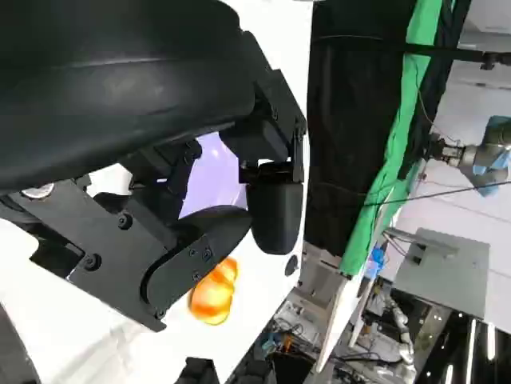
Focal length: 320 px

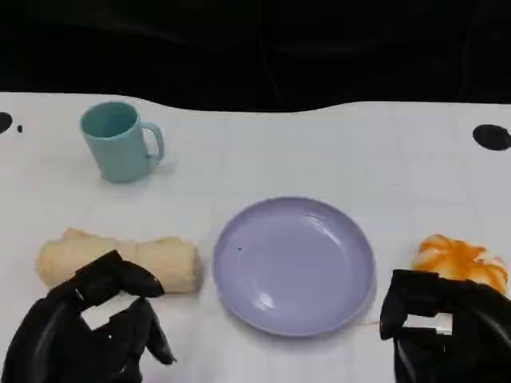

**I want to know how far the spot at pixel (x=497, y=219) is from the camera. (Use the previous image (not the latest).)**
approx. 1.65m

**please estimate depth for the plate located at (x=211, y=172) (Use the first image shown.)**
approx. 0.40m

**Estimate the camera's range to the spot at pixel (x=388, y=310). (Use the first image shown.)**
approx. 2.26m

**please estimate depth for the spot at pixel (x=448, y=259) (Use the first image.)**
approx. 1.32m

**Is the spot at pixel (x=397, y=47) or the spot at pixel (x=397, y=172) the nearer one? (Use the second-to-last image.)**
the spot at pixel (x=397, y=47)

